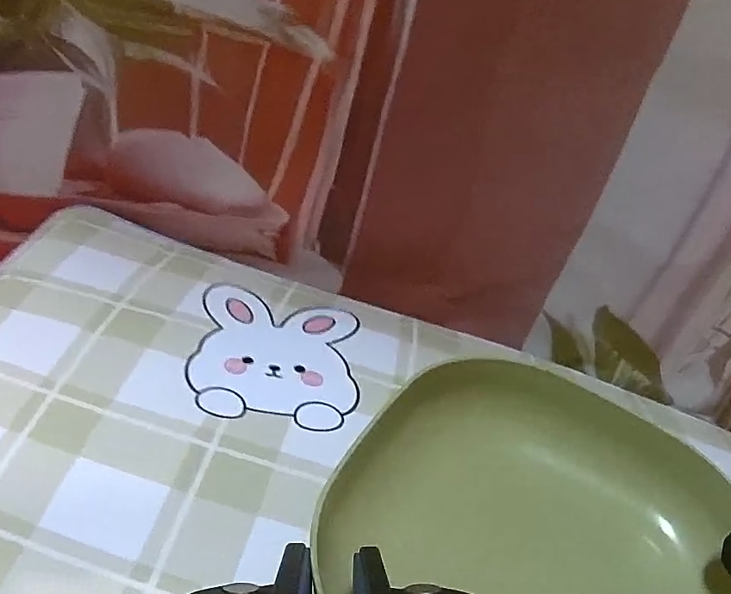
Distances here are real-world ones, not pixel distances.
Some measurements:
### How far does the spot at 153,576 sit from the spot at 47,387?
9.4 centimeters

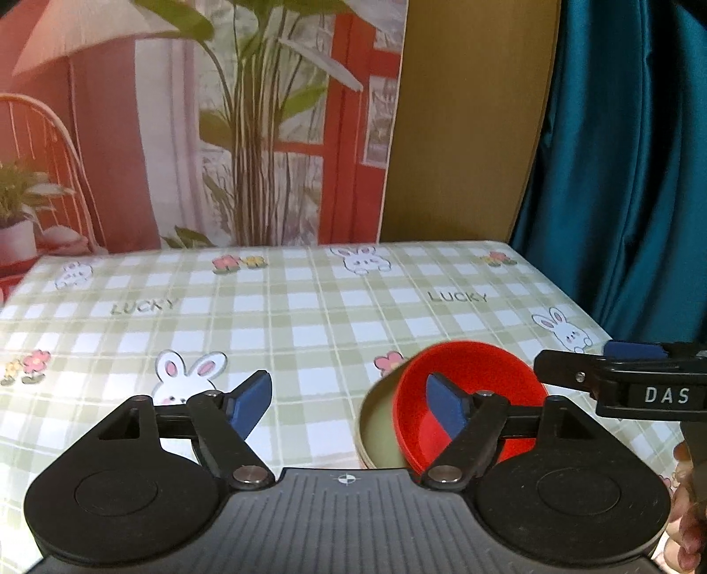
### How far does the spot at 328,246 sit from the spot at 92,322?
38.7 centimeters

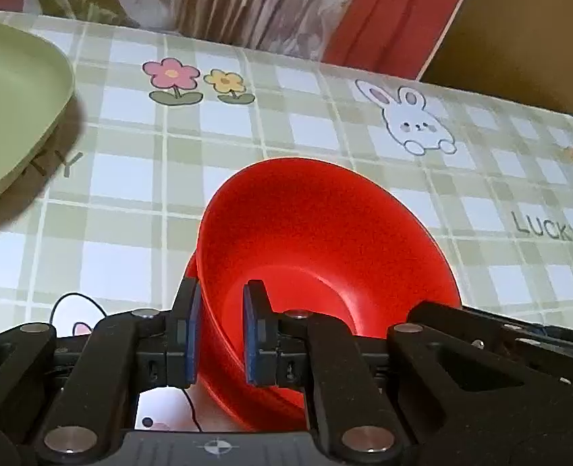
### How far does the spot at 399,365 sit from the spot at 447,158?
35.0 centimeters

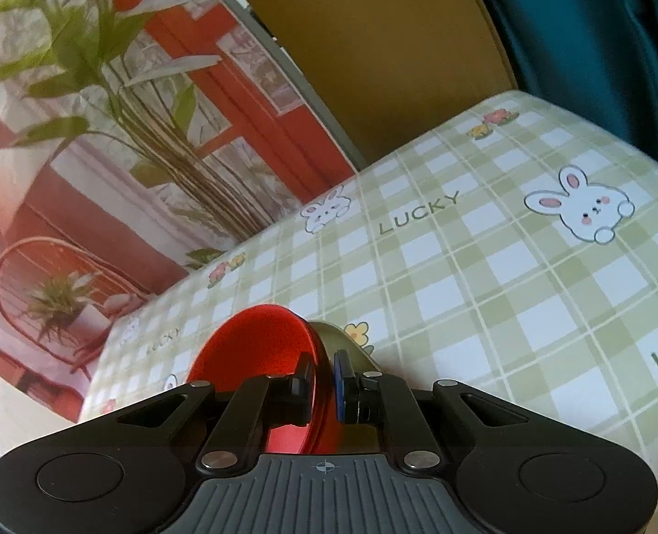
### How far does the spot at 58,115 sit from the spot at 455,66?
63.8 centimeters

